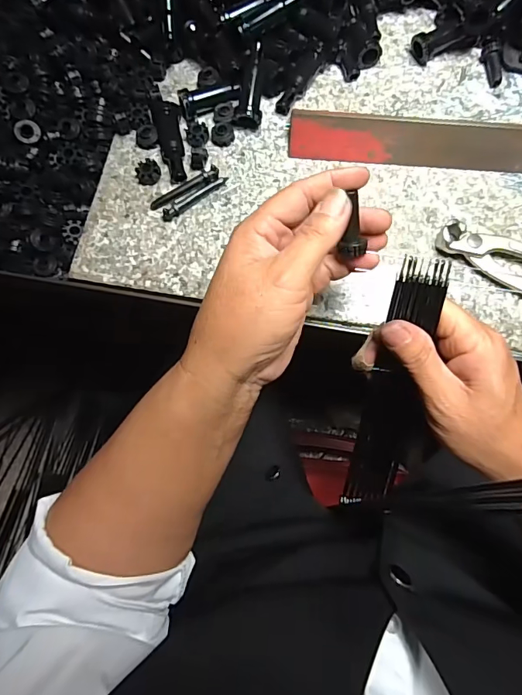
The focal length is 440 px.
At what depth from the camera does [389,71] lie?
0.372m

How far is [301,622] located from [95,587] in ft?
0.387

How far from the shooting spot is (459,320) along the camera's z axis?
24.0 cm

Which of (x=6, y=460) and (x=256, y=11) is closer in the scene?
(x=256, y=11)

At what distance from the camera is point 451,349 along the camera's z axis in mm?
246

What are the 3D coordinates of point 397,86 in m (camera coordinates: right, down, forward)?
(0.126, -0.240, 0.368)

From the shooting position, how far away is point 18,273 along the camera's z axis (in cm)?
36.7

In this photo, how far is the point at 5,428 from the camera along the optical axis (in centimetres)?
115.5

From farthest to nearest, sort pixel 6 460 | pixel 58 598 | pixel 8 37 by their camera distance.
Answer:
pixel 6 460
pixel 8 37
pixel 58 598

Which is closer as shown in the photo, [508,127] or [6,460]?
[508,127]

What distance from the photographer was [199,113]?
14.11 inches

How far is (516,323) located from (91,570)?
1.066 ft

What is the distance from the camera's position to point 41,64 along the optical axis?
336 millimetres

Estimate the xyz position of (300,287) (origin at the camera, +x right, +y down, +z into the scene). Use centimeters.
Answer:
(2.0, -3.0, 21.2)

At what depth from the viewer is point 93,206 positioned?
35.8cm

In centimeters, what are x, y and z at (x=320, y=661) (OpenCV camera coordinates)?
(2.7, 13.5, 20.6)

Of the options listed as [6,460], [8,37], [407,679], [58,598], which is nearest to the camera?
[407,679]

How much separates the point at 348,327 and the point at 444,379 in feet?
0.319

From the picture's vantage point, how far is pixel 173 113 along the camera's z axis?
354 mm

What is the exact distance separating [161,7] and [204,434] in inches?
14.17

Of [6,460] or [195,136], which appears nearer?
[195,136]

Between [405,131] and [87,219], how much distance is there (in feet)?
0.891

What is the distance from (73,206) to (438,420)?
1.053ft
